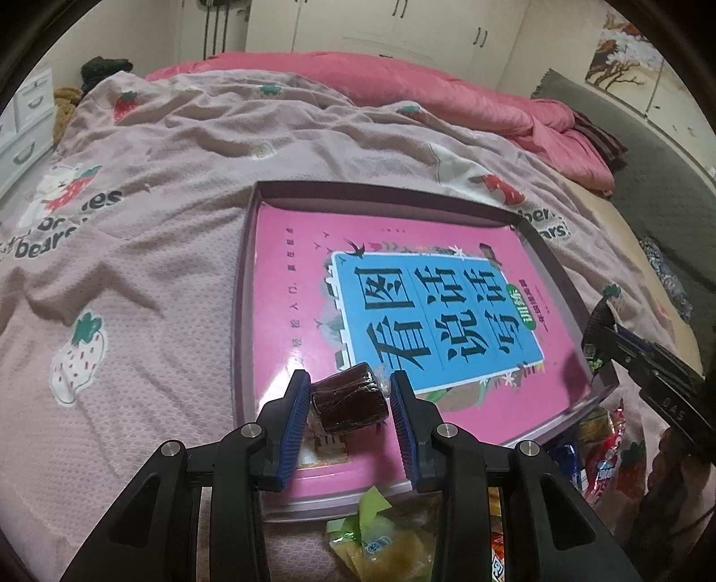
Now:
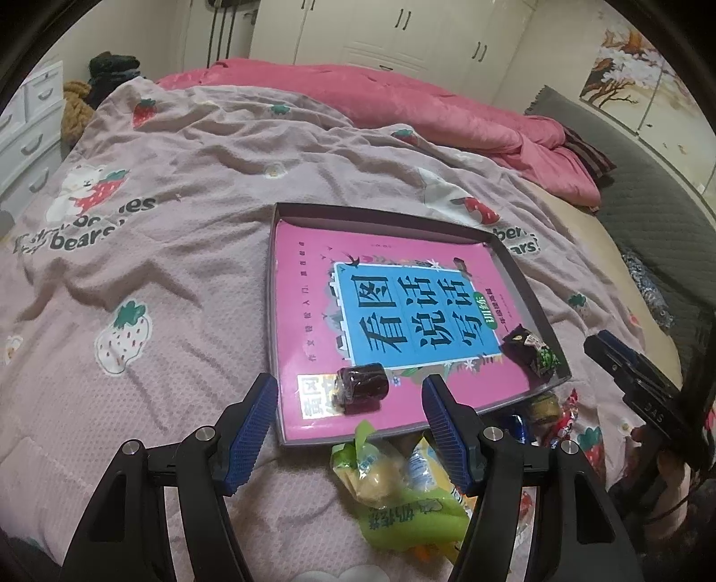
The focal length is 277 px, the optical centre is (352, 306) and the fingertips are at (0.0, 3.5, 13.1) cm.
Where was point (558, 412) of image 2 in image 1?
[608, 429]
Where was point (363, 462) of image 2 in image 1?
[372, 544]
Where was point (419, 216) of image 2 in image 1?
[437, 194]
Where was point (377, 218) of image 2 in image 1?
[385, 197]
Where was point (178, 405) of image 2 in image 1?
[128, 450]
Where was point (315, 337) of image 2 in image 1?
[305, 353]
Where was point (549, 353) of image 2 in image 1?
[595, 356]
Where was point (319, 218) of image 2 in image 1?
[312, 198]
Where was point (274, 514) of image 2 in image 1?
out of view
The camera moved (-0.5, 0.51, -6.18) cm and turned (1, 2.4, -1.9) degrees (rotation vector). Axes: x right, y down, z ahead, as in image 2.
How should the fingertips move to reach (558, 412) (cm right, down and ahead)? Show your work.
Same point in image 1: (608, 429)
Lens distortion: too large to triangulate
Depth by eye: about 19.5 cm
Right of the camera: about 19.6 cm
Down from the camera: about 10.0 cm
Offset = (right, down, depth) - fingertips = (19.6, 10.0, 19.5) - (0.0, 3.5, 13.1) = (19.6, 6.5, 6.4) cm
Would closing now pinch that exact spot? no
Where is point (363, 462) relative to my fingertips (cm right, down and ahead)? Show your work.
Same point in image 1: (372, 544)
Lens distortion: too large to triangulate
Depth by eye: about 13.6 cm
Right of the camera: about 0.6 cm
Down from the camera: about 8.6 cm
Offset = (right, down, depth) - fingertips = (0.6, 8.6, 13.6) - (0.0, 3.5, 13.1) = (0.6, 5.1, 0.5) cm
Would closing now pinch that exact spot? no
